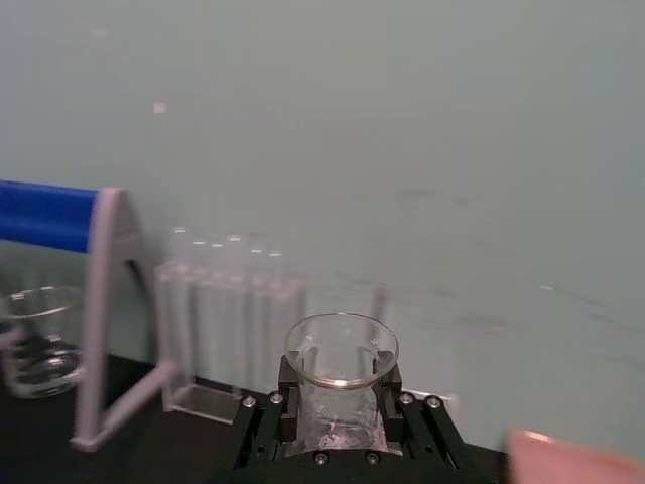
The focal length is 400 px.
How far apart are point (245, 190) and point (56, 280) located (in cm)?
36.3

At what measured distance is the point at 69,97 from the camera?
19.93 inches

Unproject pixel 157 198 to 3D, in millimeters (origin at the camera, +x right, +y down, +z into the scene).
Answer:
(-208, -56, 506)

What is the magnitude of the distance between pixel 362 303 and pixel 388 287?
3.6 centimetres

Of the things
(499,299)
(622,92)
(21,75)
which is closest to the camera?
(622,92)

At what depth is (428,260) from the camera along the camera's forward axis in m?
0.418

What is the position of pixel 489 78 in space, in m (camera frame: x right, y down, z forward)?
(0.154, -0.149, 0.358)

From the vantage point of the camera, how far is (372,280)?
444 millimetres

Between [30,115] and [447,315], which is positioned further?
[30,115]

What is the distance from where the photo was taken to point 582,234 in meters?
0.368

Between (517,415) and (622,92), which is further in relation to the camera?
(517,415)

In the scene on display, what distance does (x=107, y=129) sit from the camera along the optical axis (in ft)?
1.645

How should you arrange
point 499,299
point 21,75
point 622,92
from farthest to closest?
point 21,75 → point 499,299 → point 622,92

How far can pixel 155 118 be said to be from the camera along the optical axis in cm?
47.5

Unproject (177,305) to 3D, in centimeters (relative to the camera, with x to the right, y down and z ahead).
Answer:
(-16.8, 7.4, 46.8)

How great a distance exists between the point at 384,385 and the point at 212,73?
1.325 feet

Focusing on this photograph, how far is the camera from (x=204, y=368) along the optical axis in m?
0.545

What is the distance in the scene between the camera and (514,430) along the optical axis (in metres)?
0.413

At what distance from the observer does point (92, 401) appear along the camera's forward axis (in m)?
0.415

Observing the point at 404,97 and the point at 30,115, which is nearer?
the point at 404,97

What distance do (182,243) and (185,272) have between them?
1.31 inches

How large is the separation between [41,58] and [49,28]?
40 millimetres

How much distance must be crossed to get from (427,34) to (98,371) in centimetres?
47.1
